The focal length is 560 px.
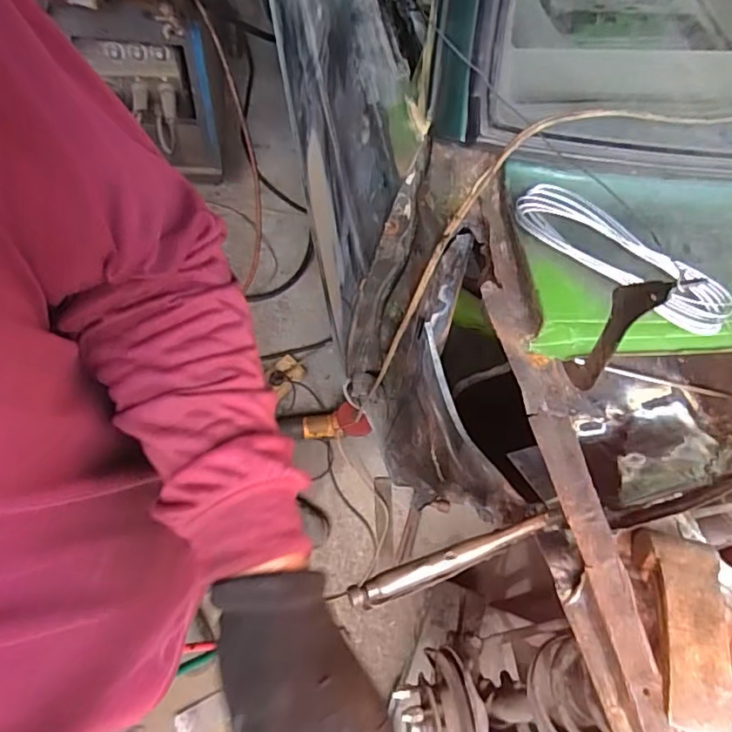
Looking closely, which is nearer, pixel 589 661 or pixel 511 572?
pixel 589 661

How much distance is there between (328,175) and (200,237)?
44.3cm

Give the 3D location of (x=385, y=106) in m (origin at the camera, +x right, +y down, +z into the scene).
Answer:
(0.021, -0.277, 0.608)

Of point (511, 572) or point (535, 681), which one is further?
point (511, 572)

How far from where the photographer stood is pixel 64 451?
0.934 feet

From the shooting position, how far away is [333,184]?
28.69 inches

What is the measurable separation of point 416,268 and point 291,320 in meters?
1.002

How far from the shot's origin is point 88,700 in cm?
36.9

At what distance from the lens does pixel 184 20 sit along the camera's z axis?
1.180 m

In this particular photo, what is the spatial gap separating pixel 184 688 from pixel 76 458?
1.190m

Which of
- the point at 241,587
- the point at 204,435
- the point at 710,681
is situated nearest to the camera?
the point at 241,587

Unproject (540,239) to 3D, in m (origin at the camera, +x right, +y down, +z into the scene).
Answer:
(0.161, -0.116, 0.515)

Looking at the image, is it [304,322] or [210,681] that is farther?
[304,322]

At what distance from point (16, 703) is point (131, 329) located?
0.703ft

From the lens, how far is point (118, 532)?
0.347 metres

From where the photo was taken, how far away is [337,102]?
0.703 metres

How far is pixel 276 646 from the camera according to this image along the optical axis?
0.263m

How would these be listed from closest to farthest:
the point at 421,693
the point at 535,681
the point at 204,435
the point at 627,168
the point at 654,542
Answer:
the point at 204,435
the point at 654,542
the point at 627,168
the point at 535,681
the point at 421,693

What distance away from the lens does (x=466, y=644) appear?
0.966 meters

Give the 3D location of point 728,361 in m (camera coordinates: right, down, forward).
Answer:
(0.418, -0.005, 0.631)

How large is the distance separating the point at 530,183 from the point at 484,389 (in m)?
0.301

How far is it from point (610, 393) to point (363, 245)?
32.9cm

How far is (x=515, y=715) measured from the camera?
854 mm
